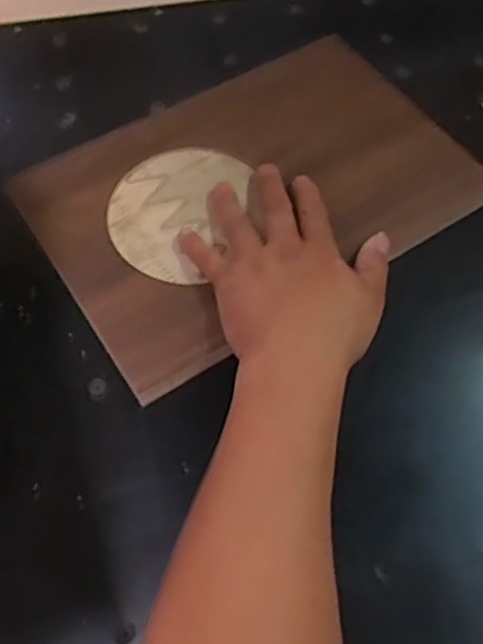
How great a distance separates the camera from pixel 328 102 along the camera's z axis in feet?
1.70

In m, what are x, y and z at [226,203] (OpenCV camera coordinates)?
(-0.010, -0.081, 0.463)

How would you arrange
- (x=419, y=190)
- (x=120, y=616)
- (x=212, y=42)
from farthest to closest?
(x=212, y=42) → (x=419, y=190) → (x=120, y=616)

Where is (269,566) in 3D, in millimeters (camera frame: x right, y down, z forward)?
(13, 110, 312)

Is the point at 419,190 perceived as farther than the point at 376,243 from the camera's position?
Yes

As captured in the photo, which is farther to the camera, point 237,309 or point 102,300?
point 102,300

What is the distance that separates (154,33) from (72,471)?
0.36 m

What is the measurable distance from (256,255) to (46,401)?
0.16m

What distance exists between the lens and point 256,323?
388 mm

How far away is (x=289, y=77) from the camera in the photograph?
0.53 metres

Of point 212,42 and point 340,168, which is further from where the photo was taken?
point 212,42

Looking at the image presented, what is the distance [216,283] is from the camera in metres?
0.43

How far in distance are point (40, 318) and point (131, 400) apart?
3.35 inches

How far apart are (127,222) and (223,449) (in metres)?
0.20

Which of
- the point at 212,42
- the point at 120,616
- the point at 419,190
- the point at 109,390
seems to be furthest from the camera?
the point at 212,42

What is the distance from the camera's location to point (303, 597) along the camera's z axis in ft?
1.01

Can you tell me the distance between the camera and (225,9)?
0.57 metres

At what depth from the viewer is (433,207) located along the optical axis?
1.599ft

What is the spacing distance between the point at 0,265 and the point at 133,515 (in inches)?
7.64

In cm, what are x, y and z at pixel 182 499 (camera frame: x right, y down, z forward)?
(-3.4, 10.3, 40.1)

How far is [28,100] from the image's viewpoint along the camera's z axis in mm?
542

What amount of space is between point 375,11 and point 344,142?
0.15 metres

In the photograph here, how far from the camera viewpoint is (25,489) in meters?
0.40
